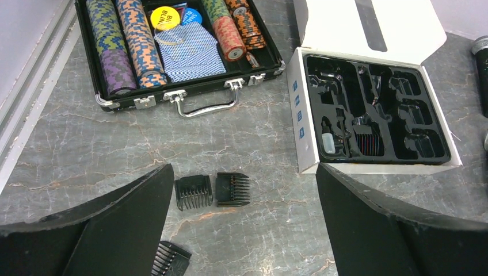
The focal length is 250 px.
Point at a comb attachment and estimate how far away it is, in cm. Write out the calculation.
Position in the image: (232, 195)
Edges: (233, 172), (233, 206)
Size in the image = 206 − 172 = 34 px
Real size ≈ 4.8 cm
Distance from the camera = focal length × real size ÷ size in the image = 250 × 4.8 ÷ 34 = 35.3 cm
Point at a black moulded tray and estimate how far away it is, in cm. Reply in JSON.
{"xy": [370, 99], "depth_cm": 43.5}
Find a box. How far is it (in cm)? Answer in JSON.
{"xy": [400, 37], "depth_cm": 50.5}
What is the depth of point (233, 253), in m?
0.336
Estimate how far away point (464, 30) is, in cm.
66.2
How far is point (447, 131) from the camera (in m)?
0.434
